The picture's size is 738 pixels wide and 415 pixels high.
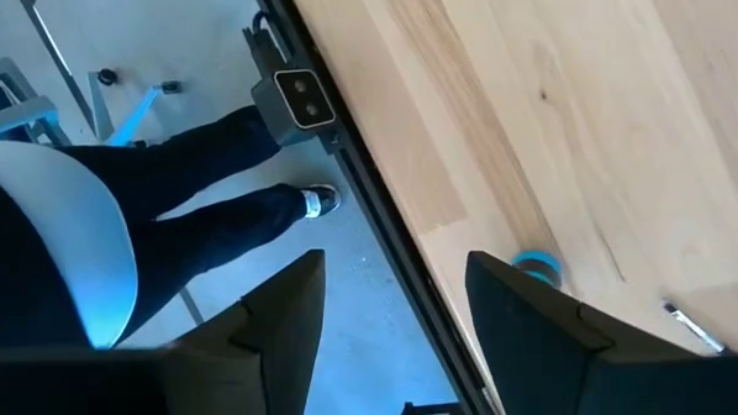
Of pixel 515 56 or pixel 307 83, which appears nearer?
pixel 515 56

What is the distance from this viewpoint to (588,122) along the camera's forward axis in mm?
237

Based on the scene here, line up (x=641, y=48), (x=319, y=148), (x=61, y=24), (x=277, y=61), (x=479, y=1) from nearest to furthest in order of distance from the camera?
(x=641, y=48)
(x=479, y=1)
(x=277, y=61)
(x=319, y=148)
(x=61, y=24)

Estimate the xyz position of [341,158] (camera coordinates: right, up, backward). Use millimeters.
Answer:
(-22, 38, -314)

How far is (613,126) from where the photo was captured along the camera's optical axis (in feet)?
0.760

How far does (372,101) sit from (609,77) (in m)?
0.150

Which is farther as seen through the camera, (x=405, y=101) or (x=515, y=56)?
(x=405, y=101)

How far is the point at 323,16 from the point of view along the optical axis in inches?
11.48

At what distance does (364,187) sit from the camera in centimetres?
31.8

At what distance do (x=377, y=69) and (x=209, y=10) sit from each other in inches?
53.01

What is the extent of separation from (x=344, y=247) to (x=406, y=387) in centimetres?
56.7

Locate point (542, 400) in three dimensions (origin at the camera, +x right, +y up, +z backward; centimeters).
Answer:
(3.1, -3.4, -7.2)

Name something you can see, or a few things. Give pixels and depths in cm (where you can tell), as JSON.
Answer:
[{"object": "thin brush", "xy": [694, 326], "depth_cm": 24.4}, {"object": "blue pot", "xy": [537, 267]}]

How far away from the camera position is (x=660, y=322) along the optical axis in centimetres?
25.3

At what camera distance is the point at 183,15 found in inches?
55.97

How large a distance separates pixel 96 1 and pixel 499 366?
6.892 feet

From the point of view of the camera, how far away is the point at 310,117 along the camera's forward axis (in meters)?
0.275

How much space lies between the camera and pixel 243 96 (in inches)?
55.42
